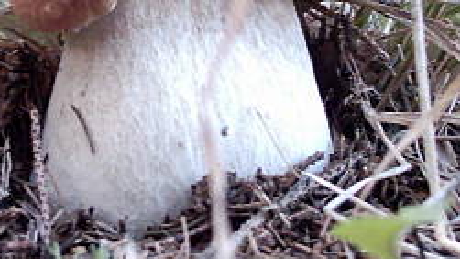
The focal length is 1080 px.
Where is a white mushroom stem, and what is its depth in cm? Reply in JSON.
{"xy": [165, 96], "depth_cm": 29.7}
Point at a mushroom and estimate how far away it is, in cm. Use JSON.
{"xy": [167, 11], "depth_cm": 30.5}
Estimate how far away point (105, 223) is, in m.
0.299
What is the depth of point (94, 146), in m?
0.301
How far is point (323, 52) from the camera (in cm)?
35.1
